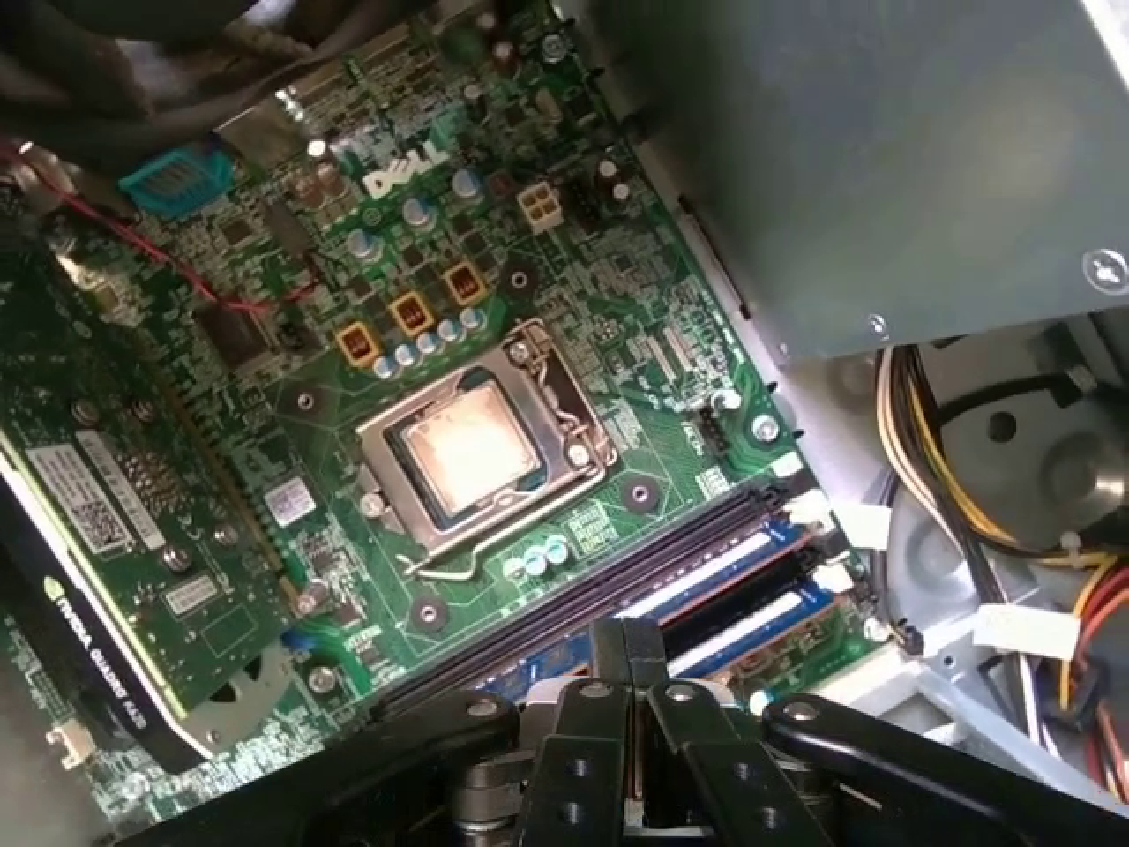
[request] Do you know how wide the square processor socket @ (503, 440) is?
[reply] 4.7 cm
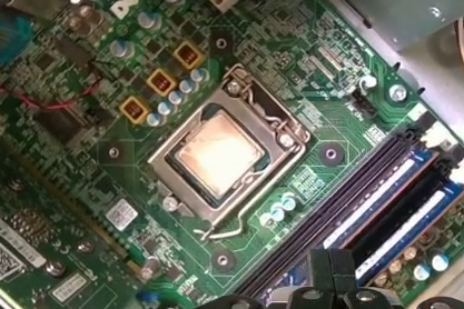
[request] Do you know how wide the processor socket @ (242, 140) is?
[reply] 6.7 cm
